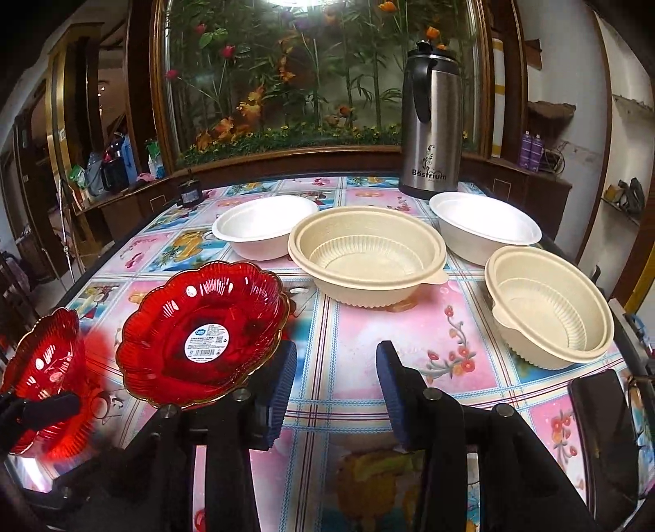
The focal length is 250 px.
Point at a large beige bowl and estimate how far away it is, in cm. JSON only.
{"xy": [364, 262], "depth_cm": 27.8}
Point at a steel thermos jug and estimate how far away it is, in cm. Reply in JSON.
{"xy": [430, 123], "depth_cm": 35.9}
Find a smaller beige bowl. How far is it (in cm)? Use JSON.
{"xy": [549, 303], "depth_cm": 20.1}
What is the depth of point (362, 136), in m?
1.132
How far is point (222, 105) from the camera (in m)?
1.024
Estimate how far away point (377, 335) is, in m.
0.200
